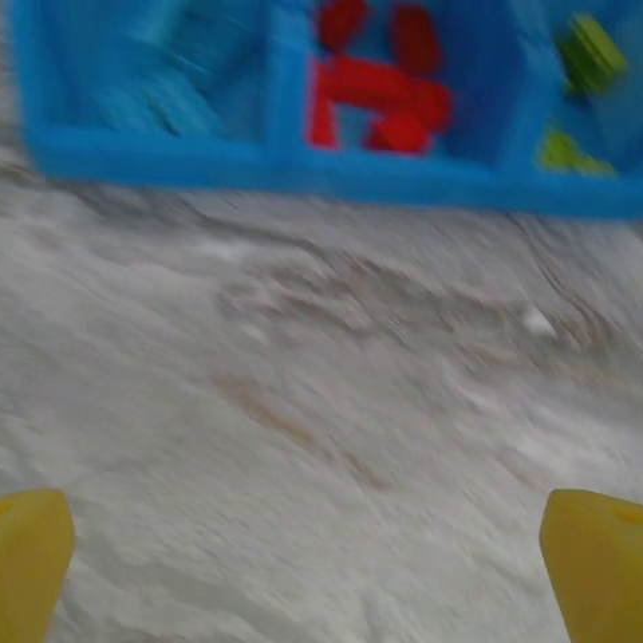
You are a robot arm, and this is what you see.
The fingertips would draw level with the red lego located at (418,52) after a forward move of 430 mm.
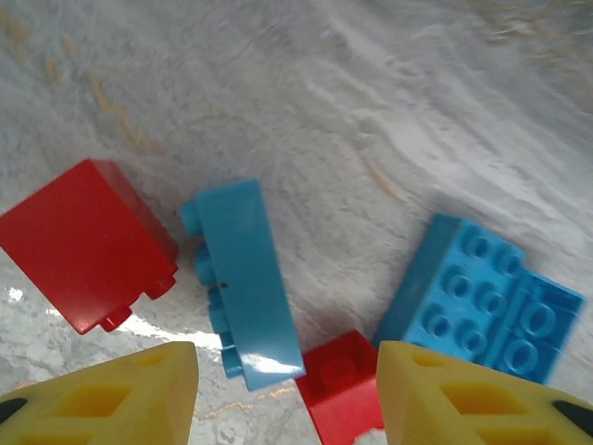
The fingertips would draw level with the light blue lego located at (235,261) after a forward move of 28 mm.
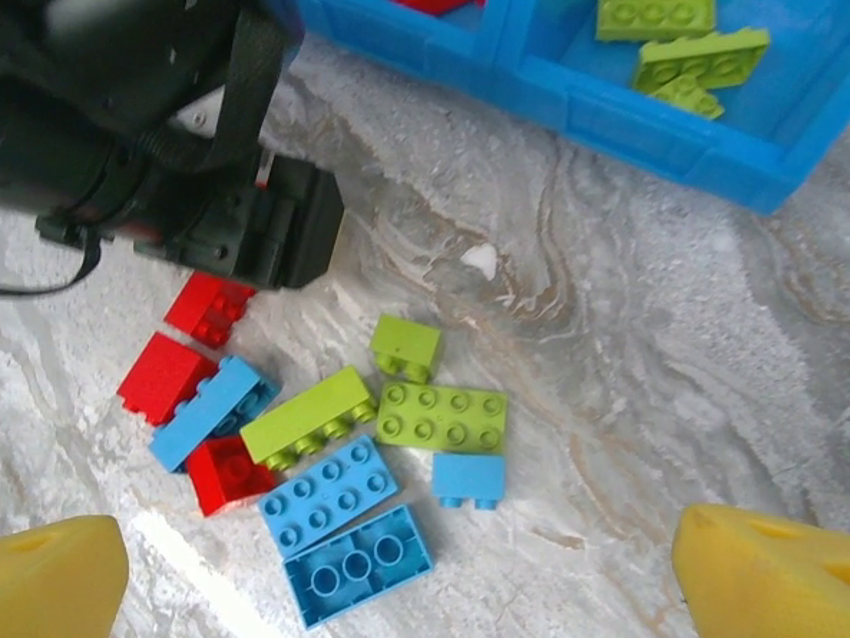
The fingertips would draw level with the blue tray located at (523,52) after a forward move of 237 mm.
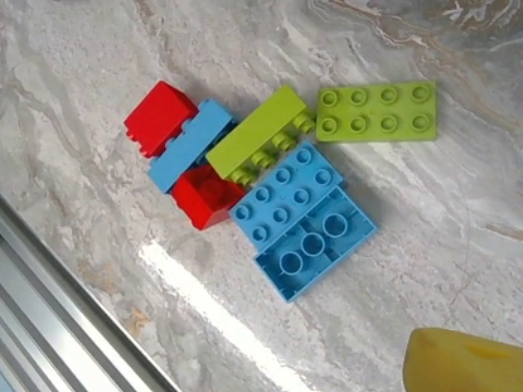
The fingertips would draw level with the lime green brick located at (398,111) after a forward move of 187 mm.
